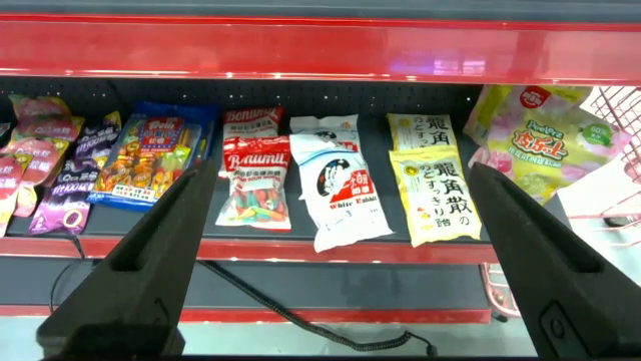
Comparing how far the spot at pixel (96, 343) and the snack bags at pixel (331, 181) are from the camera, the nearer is the spot at pixel (96, 343).
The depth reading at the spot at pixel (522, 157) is 53 cm.
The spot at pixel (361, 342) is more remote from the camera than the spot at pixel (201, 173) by 80 cm.
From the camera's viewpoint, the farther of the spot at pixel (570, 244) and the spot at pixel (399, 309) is the spot at pixel (399, 309).
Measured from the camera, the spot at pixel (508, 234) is 10 cm away.
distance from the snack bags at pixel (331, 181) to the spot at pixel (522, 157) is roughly 31 cm
